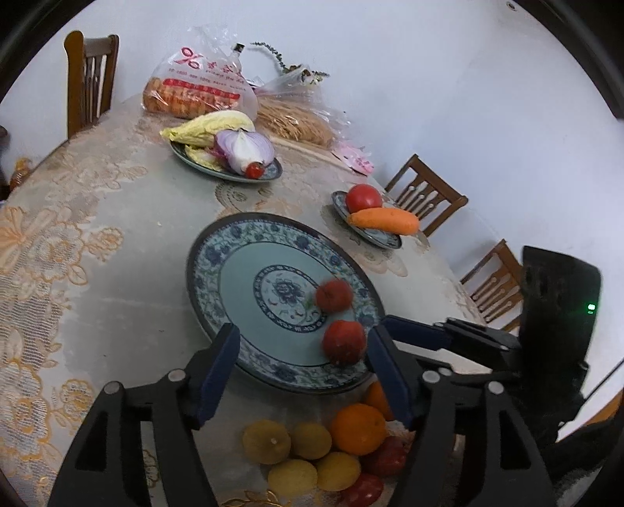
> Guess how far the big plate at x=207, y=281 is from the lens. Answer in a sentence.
Its depth is about 15.6 cm.
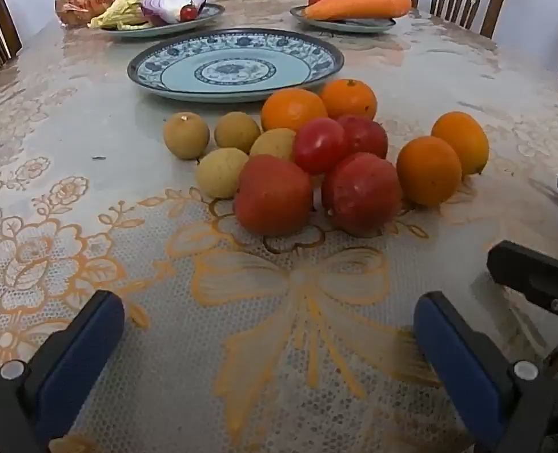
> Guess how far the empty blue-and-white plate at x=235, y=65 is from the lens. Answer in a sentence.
Its depth is about 27.6 cm.
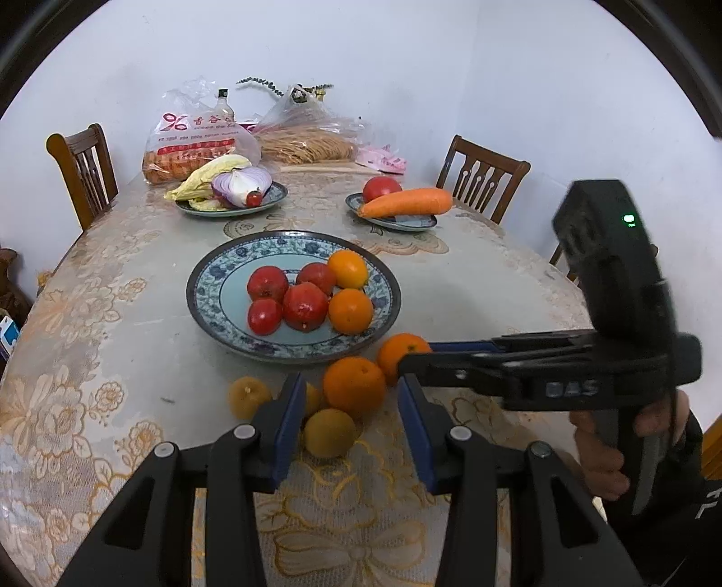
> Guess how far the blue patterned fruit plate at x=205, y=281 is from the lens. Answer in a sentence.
Its depth is about 20.9 cm.
